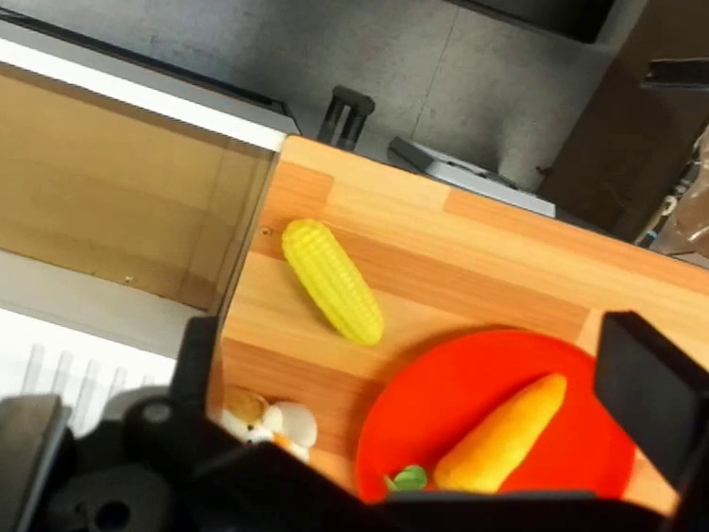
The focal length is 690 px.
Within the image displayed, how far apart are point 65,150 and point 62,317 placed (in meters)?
0.126

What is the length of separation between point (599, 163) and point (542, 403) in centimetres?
50.8

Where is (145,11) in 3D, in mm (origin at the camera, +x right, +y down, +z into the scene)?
(-282, -344, 916)

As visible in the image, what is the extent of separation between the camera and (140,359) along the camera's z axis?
0.444 meters

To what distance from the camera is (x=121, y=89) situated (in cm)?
42.4

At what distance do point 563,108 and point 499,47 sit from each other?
12.9 cm

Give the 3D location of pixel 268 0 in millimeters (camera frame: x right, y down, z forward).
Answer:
(-117, -359, 929)

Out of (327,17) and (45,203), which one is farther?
(327,17)

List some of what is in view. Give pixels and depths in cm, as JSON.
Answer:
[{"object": "corn", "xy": [333, 283], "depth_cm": 41.7}]

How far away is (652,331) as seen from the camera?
152mm

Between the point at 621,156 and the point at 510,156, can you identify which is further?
the point at 510,156

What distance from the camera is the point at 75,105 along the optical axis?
1.548ft

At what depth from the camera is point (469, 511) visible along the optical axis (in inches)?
3.70

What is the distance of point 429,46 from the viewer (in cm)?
97.3

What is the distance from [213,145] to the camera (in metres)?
0.493

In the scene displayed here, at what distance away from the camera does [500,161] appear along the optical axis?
1.041 meters

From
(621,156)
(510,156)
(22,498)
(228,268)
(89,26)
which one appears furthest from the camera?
(510,156)

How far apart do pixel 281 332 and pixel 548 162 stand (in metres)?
0.711
